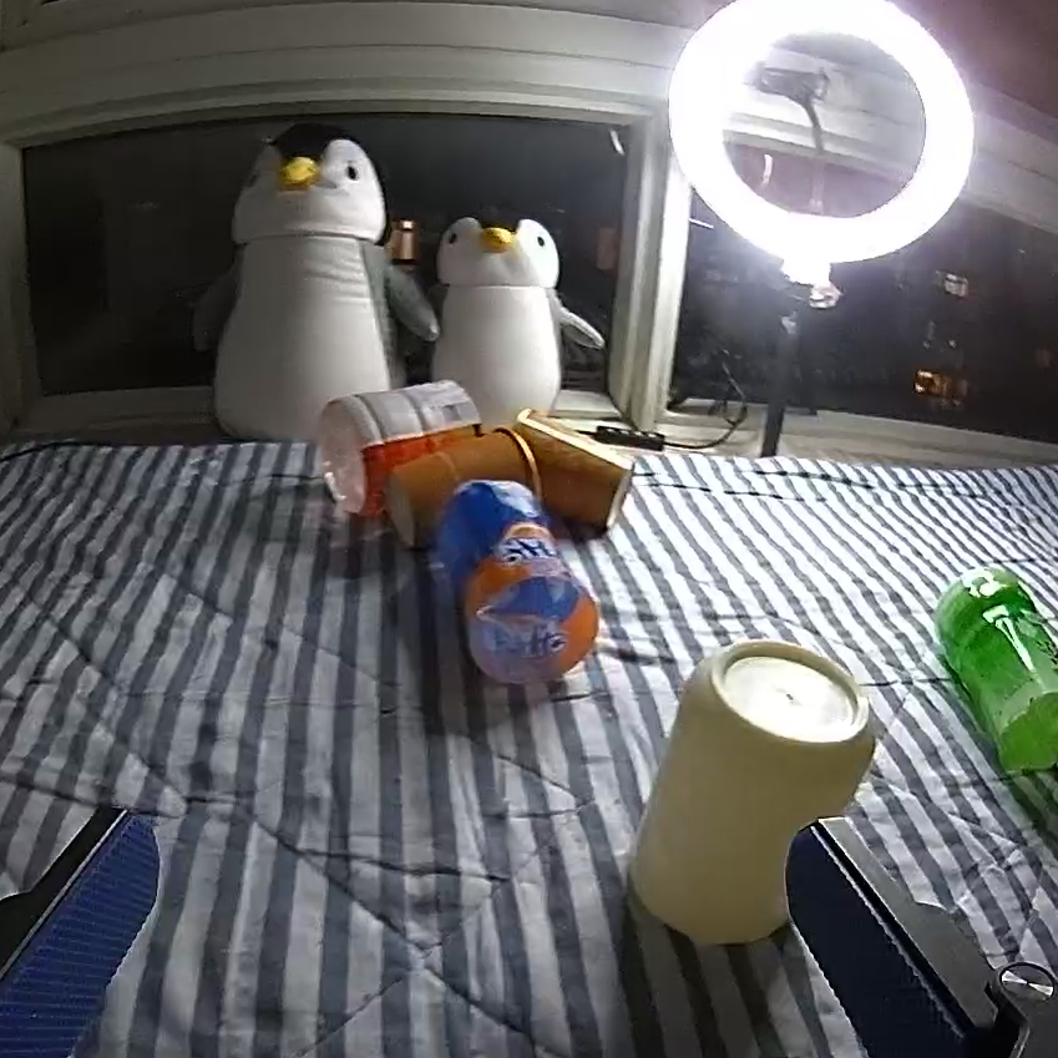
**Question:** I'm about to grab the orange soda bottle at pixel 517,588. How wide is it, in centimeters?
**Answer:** 5.8 centimeters.

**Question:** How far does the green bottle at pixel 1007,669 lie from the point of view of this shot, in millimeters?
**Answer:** 336 millimeters.

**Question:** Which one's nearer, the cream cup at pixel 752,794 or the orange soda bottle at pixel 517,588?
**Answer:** The cream cup.

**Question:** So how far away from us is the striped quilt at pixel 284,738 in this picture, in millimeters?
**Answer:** 345 millimeters.

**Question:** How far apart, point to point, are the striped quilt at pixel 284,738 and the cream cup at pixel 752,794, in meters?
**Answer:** 0.212 meters.

